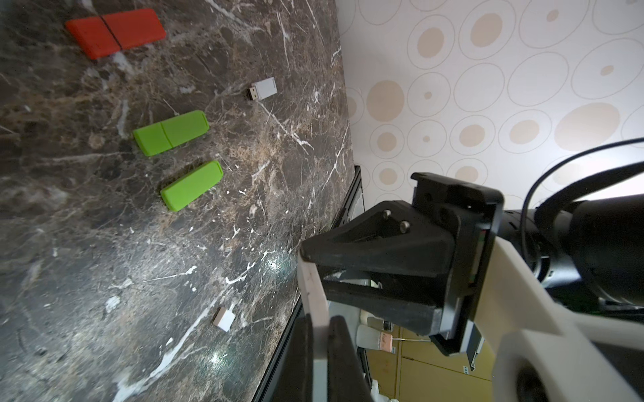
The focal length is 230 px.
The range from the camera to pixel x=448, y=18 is 51.5 cm.
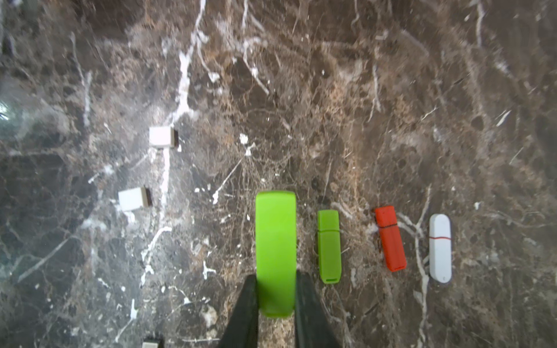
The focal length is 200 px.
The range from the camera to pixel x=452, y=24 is 23.0 cm.
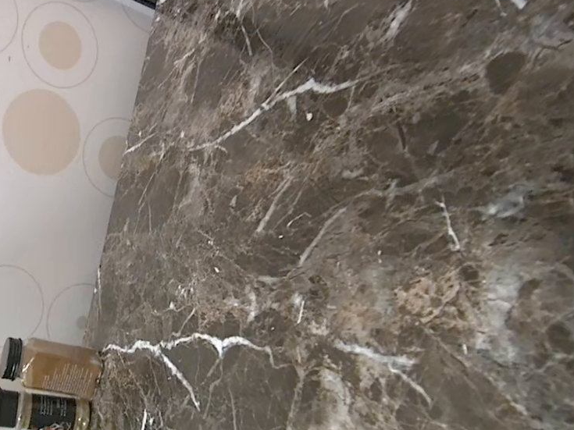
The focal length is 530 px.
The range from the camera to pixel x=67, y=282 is 67.2 cm.
